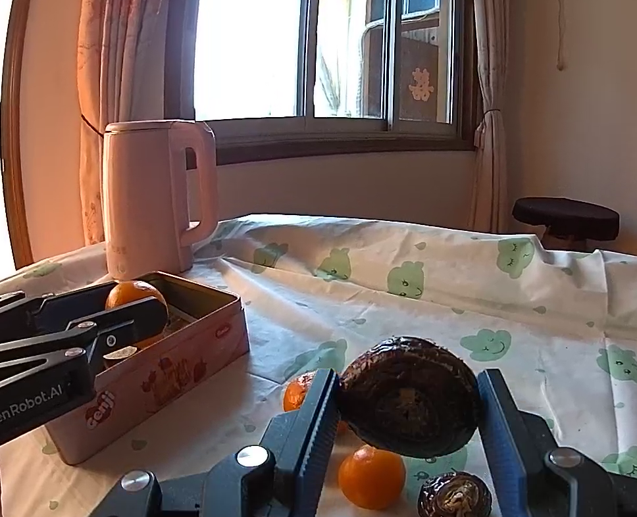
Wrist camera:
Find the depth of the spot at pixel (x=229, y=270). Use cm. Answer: 52.1
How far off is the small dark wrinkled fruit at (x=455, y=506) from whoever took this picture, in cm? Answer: 15.3
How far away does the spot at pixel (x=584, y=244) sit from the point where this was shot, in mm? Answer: 1788
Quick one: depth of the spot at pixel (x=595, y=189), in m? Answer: 1.975
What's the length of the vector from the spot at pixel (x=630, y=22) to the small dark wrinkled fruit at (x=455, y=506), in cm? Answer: 265.5
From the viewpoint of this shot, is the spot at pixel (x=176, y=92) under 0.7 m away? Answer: no
